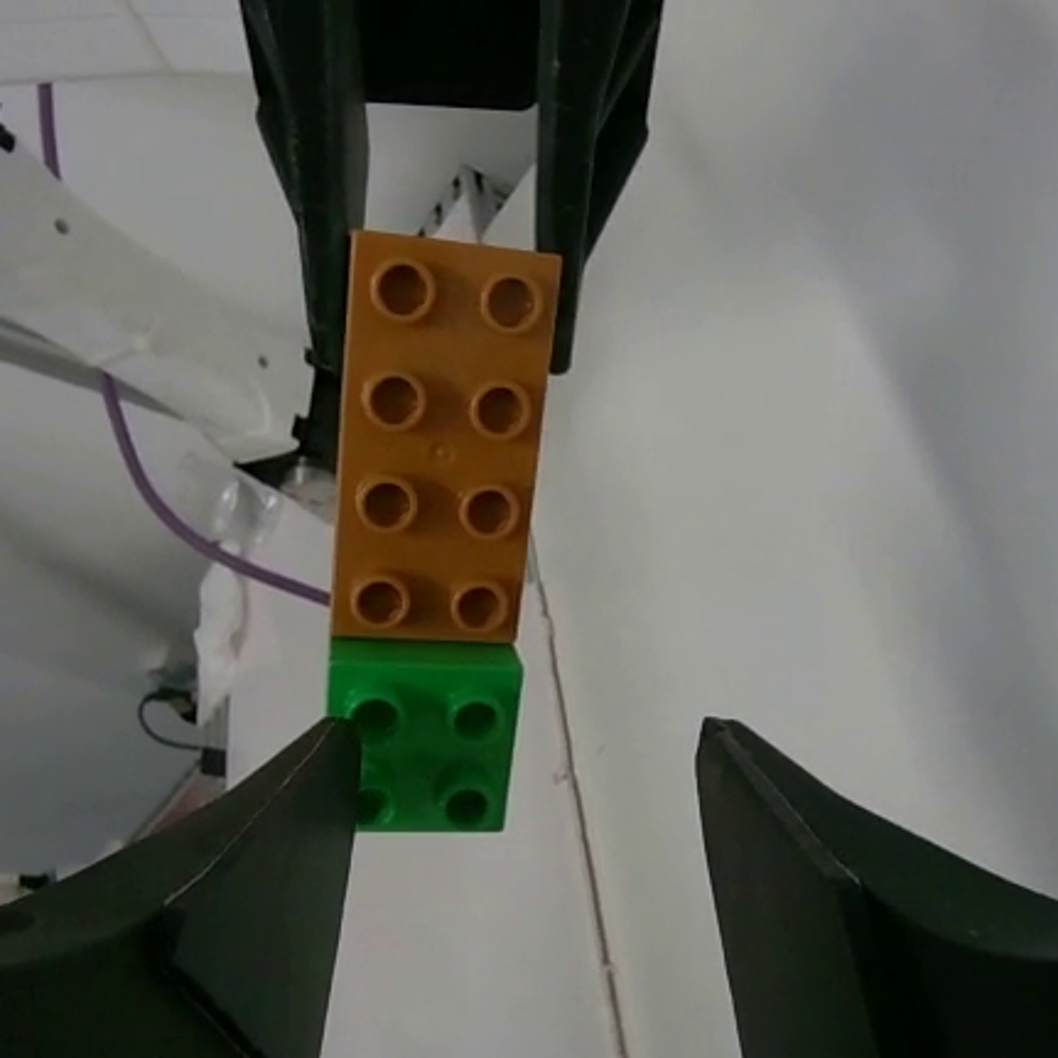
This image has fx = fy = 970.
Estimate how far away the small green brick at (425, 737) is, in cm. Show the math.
True size ≈ 3.1 cm
Edges: (425, 641), (425, 830)
Apparent size = 830 - 641 = 189 px
Distance = focal length × true size / apparent size = 970 × 3.1 / 189 = 15.9 cm
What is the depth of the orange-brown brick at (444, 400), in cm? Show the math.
True size ≈ 6.0 cm
Edges: (426, 636), (456, 245)
Apparent size = √((456 - 426)² + (636 - 245)²) = 392 px
Distance = focal length × true size / apparent size = 970 × 6.0 / 392 = 14.8 cm
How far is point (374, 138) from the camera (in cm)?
80.4
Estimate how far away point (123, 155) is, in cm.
78.7
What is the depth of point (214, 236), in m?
0.863
